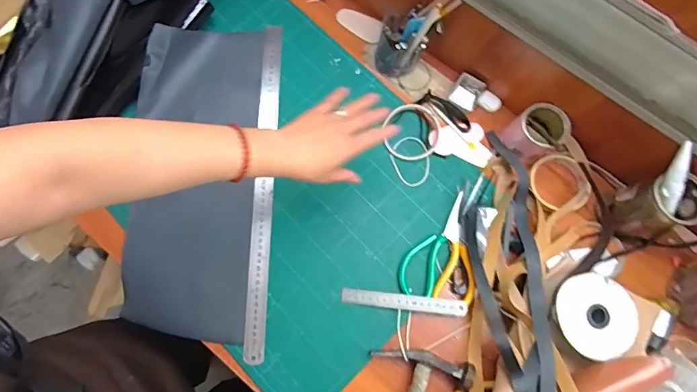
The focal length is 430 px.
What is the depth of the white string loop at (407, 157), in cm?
65.9
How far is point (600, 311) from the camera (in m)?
0.531
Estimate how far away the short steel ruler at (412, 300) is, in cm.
60.0
